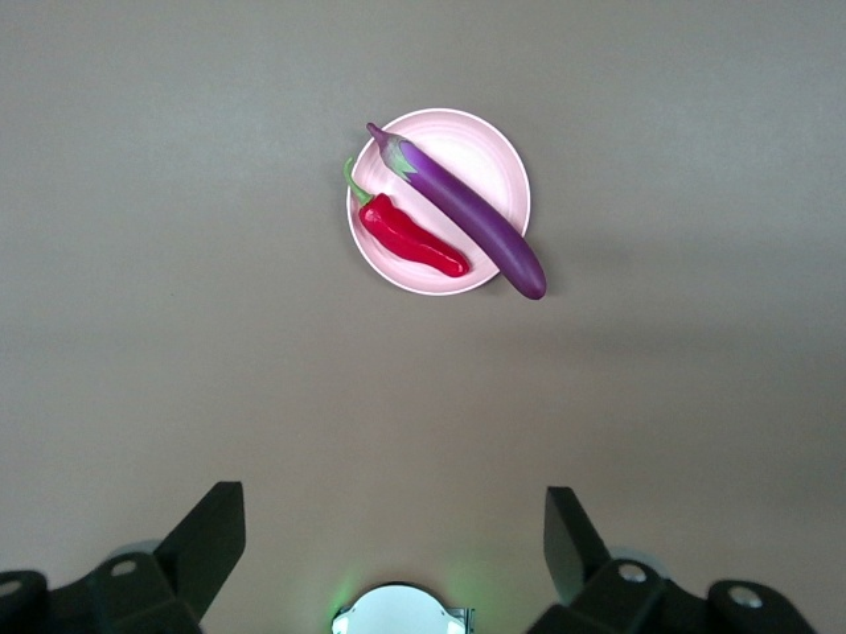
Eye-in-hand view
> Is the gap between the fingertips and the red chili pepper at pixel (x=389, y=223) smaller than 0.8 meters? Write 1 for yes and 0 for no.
1
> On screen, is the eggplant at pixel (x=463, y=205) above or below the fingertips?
Above
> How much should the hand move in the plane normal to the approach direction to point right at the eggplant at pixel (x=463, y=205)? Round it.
Right 5 centimeters, up 15 centimeters
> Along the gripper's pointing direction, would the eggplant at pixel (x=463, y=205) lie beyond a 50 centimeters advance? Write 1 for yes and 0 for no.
0
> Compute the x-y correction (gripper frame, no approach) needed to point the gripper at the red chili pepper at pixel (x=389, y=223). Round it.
Left 3 centimeters, up 13 centimeters
